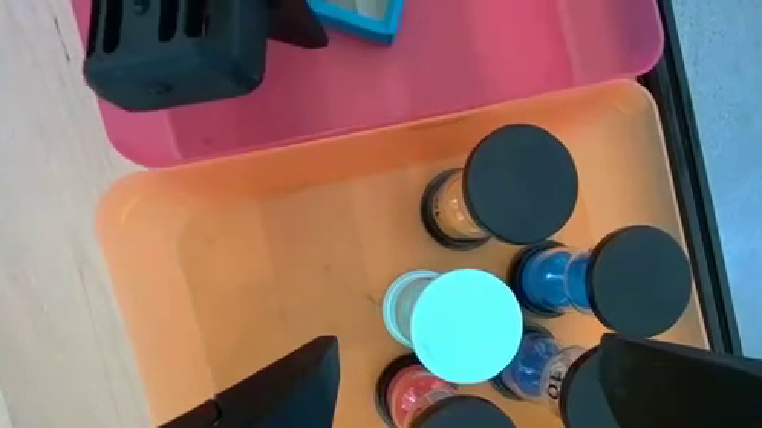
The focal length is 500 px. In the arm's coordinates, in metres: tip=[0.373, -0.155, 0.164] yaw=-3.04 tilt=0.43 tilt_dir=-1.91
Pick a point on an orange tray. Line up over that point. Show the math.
Orange tray: at (259, 242)
Spot straight below the gripper: (417, 328)
Error right in the image ≈ -0.070 m
Error up in the image ≈ 0.039 m
Image right, in the arm's axes = (cos(yaw), sin(yaw)) = (cos(-3.04), sin(-3.04)) = (-0.995, -0.101)
Image up, in the arm's axes = (-sin(yaw), cos(yaw)) = (0.101, -0.995)
Move = error right × image right + error up × image up = -0.070 × (-0.995, -0.101) + 0.039 × (0.101, -0.995) = (0.074, -0.032) m
Goal = tip + move = (0.373, -0.155) + (0.074, -0.032) = (0.447, -0.187) m
Length of the move = √(0.074² + (-0.032)²) = 0.081 m
Already lined up (within 0.02 m)? 0.081 ≥ 0.02, so no
